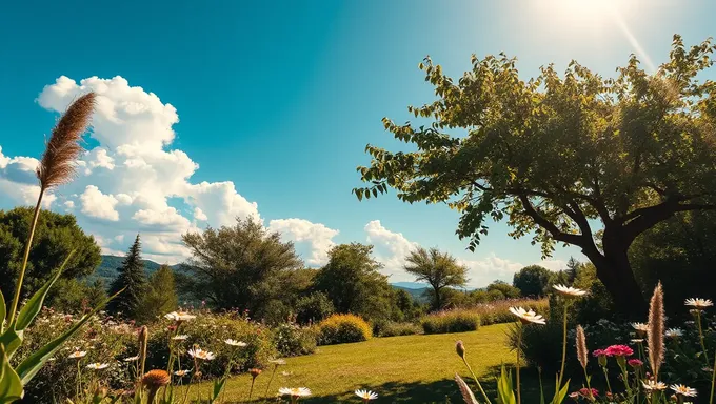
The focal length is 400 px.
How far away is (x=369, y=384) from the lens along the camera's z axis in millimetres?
7270

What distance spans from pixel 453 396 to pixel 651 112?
6.36 m

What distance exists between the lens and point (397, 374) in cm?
816

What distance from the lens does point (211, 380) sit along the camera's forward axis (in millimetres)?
8273

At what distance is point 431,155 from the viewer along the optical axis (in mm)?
8258

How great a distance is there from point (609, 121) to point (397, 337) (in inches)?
474

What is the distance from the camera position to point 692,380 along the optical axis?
4426mm

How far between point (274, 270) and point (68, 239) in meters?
11.4

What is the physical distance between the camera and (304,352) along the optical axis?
511 inches

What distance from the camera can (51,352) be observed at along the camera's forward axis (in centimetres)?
126

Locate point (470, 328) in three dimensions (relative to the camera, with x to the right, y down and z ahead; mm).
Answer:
(4855, 5494, 17344)

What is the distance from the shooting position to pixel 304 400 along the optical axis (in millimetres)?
6398

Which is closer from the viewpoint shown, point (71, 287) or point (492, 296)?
point (71, 287)

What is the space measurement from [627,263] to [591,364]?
3121 mm

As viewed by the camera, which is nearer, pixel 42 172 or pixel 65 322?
pixel 42 172

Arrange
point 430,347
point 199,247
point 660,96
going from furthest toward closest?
point 199,247 → point 430,347 → point 660,96

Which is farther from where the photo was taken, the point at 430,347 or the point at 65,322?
the point at 430,347

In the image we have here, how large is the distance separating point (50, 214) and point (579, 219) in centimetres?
2720

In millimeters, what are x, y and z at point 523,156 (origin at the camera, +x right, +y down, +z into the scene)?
(3296, -910, 7961)

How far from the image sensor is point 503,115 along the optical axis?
28.4 ft

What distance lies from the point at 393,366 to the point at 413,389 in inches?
101

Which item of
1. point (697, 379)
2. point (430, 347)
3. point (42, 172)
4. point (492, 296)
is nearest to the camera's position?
point (42, 172)

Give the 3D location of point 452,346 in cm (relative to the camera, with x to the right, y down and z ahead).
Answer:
(275, 423, 1170)
